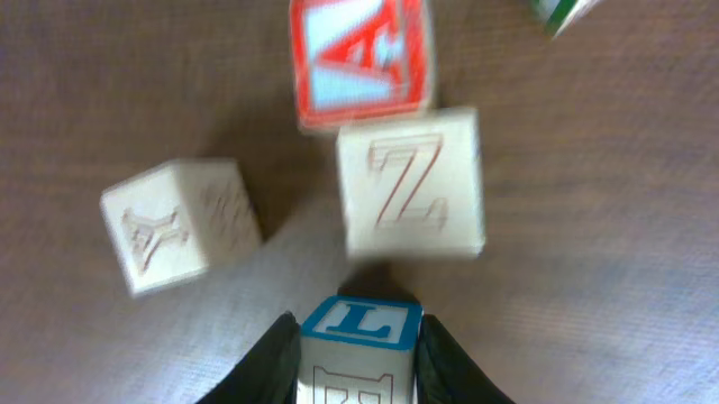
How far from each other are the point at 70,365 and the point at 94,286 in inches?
1.64

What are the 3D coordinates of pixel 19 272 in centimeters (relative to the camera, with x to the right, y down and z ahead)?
(-15.0, 3.2, 16.1)

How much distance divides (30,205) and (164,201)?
0.105m

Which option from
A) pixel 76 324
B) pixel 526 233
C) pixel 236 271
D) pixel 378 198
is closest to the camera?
pixel 378 198

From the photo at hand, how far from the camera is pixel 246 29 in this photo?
0.120 metres

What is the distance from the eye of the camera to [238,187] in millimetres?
120

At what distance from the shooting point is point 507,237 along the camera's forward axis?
0.345 feet

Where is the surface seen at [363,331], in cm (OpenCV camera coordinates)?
(0.2, 3.2, 9.0)

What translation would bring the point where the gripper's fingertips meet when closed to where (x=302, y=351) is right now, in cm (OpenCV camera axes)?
(-1.3, 0.1, -0.8)

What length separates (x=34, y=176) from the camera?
0.153 metres

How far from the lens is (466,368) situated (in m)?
0.066

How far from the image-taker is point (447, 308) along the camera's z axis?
0.368 ft

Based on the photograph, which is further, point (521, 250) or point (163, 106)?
point (163, 106)

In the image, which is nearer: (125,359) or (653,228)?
(653,228)

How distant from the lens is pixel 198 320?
0.138 metres

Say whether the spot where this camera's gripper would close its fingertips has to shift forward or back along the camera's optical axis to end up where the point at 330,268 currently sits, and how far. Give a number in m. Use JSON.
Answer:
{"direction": "forward", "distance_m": 0.026}

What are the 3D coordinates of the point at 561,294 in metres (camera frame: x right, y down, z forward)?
(0.058, 0.027, 0.103)

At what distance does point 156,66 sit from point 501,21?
11.6cm

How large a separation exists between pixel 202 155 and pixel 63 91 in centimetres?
6.9

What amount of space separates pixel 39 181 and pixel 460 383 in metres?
0.181

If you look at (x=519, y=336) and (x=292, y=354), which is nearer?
(x=292, y=354)

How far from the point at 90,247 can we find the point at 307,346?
117 millimetres

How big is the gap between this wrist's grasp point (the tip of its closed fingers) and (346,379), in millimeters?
13

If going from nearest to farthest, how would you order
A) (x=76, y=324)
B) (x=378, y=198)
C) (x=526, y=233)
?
(x=378, y=198)
(x=526, y=233)
(x=76, y=324)

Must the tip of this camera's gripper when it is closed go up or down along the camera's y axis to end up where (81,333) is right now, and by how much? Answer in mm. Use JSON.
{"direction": "down", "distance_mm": 22}

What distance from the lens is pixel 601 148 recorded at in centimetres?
9.7

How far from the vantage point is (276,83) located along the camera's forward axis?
4.69 inches
